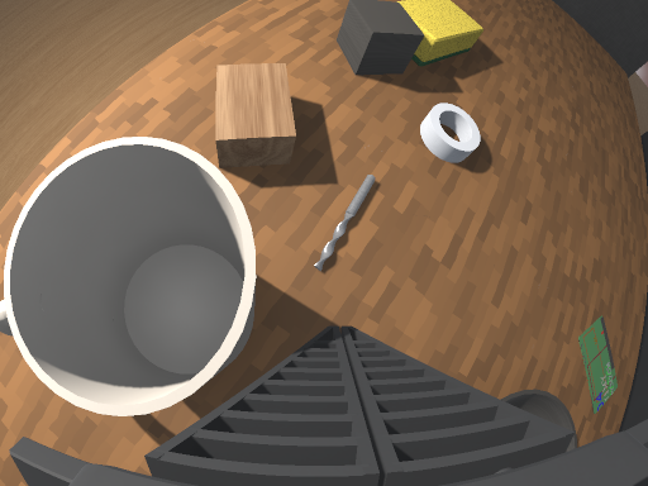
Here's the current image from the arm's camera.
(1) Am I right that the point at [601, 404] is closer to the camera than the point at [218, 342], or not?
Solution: no
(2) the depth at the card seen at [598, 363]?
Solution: 9.1 in
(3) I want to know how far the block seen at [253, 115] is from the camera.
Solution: 7.5 in
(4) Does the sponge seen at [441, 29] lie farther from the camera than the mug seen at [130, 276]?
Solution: yes
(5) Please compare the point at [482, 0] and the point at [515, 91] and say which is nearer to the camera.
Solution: the point at [515, 91]
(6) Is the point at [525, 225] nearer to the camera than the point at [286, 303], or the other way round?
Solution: the point at [286, 303]
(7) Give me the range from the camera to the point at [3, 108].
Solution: 30.1 in
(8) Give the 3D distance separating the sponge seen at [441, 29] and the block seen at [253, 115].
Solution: 8.4 in
